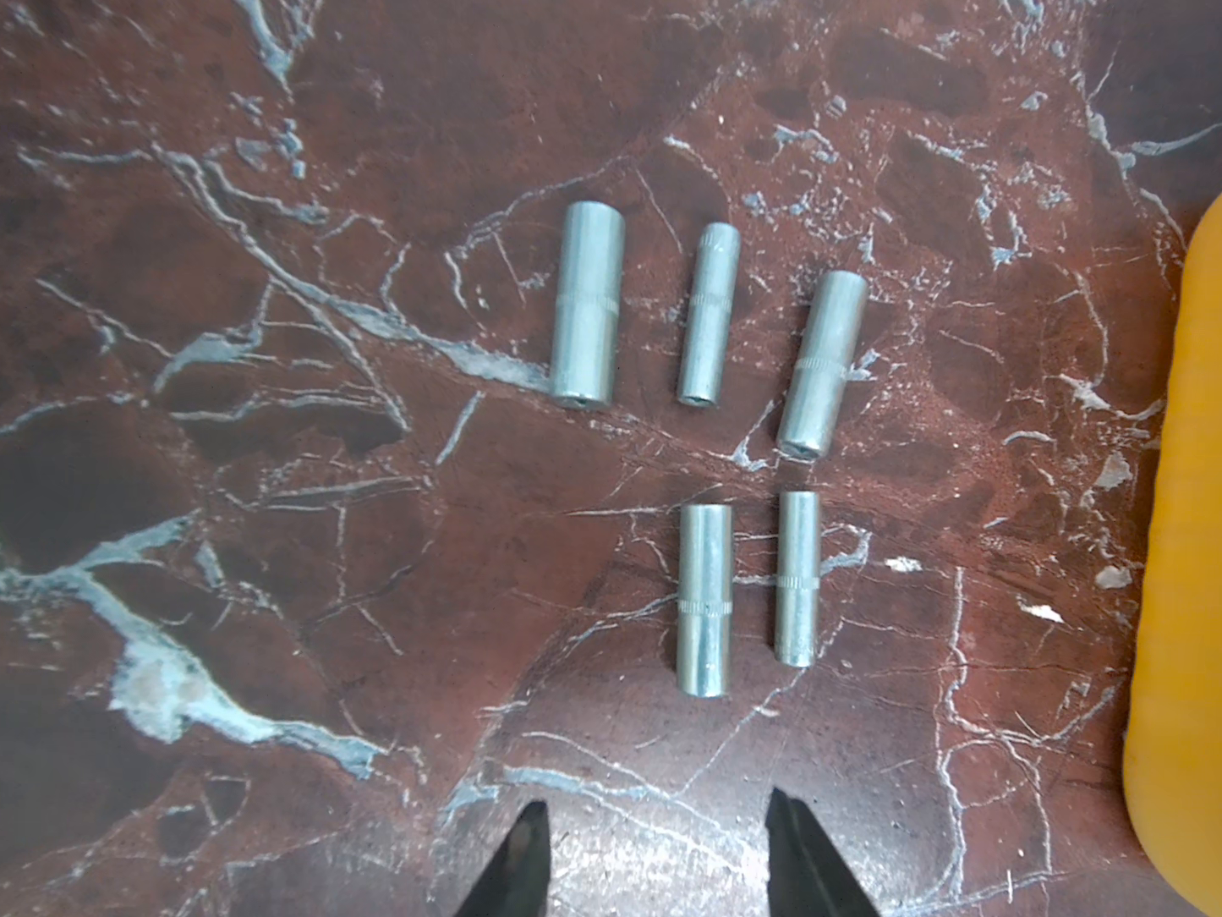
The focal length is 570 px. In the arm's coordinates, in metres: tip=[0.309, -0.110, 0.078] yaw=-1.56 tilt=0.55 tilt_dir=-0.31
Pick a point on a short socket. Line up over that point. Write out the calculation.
Short socket: pixel (593, 227)
Where the gripper would land: (619, 708)
Offset right in the image ≈ -0.008 m
Offset up in the image ≈ 0.119 m
Image right, in the arm's axes = (cos(yaw), sin(yaw)) = (cos(-1.56), sin(-1.56)) = (0.011, -1.000)
Image up, in the arm's axes = (-sin(yaw), cos(yaw)) = (1.000, 0.011)
Move = offset right · image right + offset up · image up = -0.008 · (0.011, -1.000) + 0.119 · (1.000, 0.011) = (0.119, 0.009) m
New position = tip + move = (0.309, -0.110) + (0.119, 0.009) = (0.428, -0.101) m
Distance to move = √(0.119² + 0.009²) = 0.119 m
Already lined up (within 0.02 m)? 0.119 ≥ 0.02, so no
